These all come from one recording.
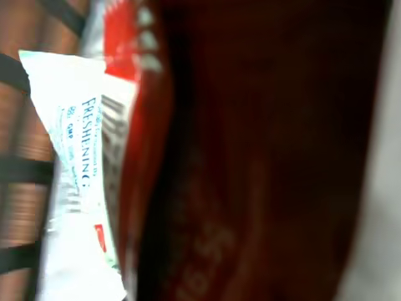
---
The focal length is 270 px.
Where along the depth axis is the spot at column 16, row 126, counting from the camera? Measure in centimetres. 11.5 cm.
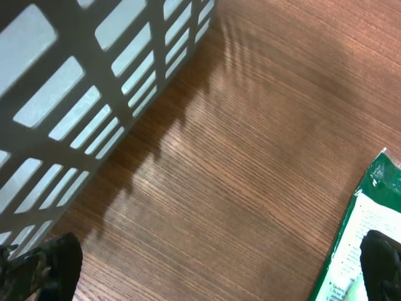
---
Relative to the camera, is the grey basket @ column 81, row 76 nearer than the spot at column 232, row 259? Yes.
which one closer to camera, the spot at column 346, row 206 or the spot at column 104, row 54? The spot at column 104, row 54.
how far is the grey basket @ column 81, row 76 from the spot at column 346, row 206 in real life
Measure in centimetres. 22.2 cm.
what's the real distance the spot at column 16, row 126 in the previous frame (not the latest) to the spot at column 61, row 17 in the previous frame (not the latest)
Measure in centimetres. 5.4 cm.
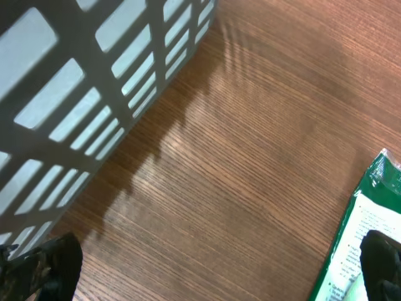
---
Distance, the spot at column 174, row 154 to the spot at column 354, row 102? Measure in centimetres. 17.5 cm.
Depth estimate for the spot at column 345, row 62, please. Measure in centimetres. 25.6 cm.
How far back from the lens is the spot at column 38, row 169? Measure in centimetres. 12.4 cm.
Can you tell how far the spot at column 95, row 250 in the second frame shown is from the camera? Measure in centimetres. 21.6 cm.
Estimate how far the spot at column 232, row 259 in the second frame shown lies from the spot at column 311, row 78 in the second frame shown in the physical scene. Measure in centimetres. 17.8 cm.
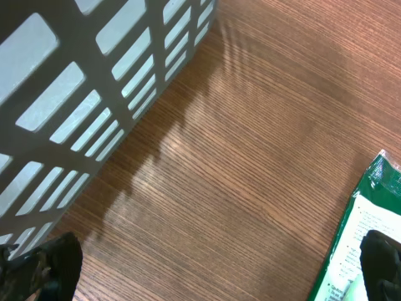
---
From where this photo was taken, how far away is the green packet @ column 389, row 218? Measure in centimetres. 21.4 cm.
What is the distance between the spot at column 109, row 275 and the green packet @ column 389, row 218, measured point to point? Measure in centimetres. 23.2 cm.
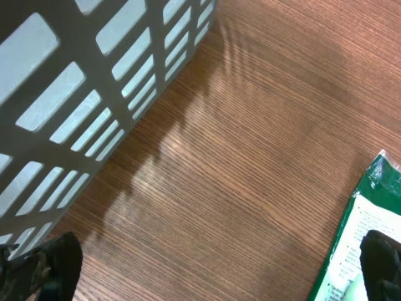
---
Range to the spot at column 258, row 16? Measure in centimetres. 26.8 cm.
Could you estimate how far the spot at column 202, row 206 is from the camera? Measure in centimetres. 22.6 cm.
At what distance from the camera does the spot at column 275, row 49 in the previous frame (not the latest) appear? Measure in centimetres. 26.0 cm.
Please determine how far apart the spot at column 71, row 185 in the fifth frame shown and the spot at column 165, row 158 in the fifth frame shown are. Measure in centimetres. 7.6 cm.
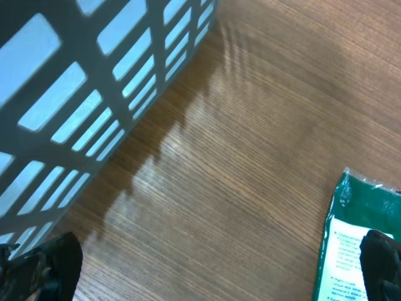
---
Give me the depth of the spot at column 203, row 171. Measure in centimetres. 23.3 cm.
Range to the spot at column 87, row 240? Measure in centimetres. 21.9 cm.
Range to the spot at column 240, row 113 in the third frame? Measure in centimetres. 24.3 cm.
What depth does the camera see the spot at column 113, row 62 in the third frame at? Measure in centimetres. 12.0 cm.
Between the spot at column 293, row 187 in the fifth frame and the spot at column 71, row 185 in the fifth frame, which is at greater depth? The spot at column 293, row 187 in the fifth frame.
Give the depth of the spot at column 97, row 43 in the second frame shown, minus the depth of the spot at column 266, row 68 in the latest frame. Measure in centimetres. -15.6 cm.
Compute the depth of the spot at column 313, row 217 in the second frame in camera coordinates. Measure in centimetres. 22.2 cm.
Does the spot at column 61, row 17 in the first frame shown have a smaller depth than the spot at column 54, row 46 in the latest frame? No.
